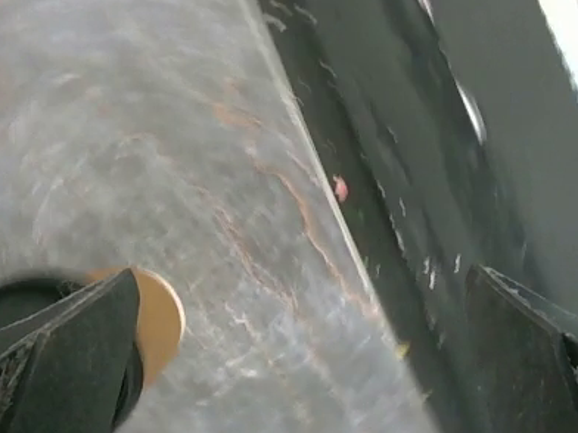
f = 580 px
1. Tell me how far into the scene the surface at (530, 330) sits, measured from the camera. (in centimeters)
Roughly 10.6 cm
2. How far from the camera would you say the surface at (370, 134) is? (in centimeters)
Roughly 31.2 cm
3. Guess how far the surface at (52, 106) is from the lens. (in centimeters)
Roughly 35.5 cm
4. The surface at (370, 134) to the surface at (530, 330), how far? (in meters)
Roughly 0.217 m
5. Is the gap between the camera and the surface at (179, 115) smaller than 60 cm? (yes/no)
Yes
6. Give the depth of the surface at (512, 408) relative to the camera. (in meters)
Roughly 0.115 m
